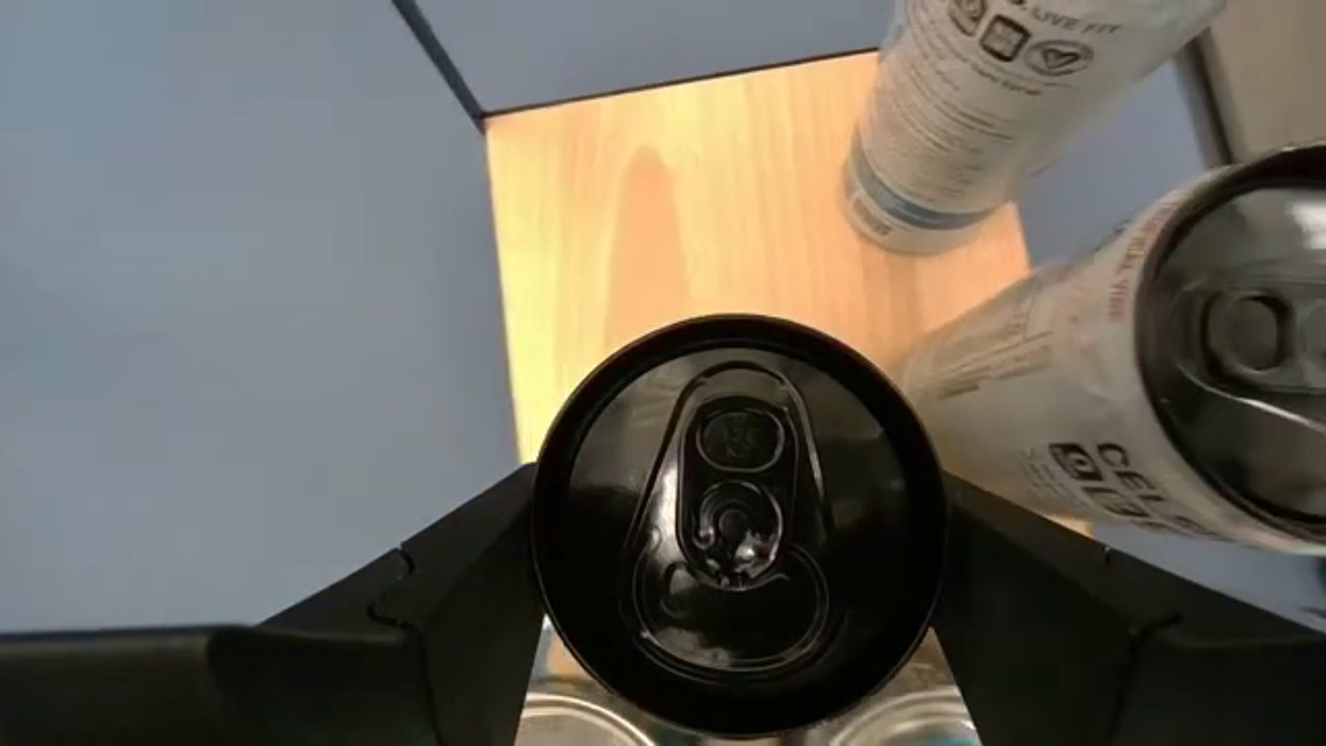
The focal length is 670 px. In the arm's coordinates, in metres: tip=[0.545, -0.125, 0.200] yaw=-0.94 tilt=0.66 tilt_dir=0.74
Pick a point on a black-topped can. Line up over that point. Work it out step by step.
Black-topped can: pixel (730, 521)
Spot straight below the gripper: (731, 494)
Error right in the image ≈ -0.001 m
Error up in the image ≈ -0.006 m
Image right, in the arm's axes = (cos(yaw), sin(yaw)) = (cos(-0.94), sin(-0.94)) = (0.590, -0.808)
Image up, in the arm's axes = (-sin(yaw), cos(yaw)) = (0.808, 0.590)
Move = error right * image right + error up * image up = -0.001 * (0.590, -0.808) + (-0.006) * (0.808, 0.590) = (-0.005, -0.003) m
New position = tip + move = (0.545, -0.125) + (-0.005, -0.003) = (0.540, -0.128) m
Length of the move = sqrt((-0.005)^2 + (-0.003)^2) = 0.006 m
Lined up before the move (within 0.02 m)? 0.006 < 0.02, so yes
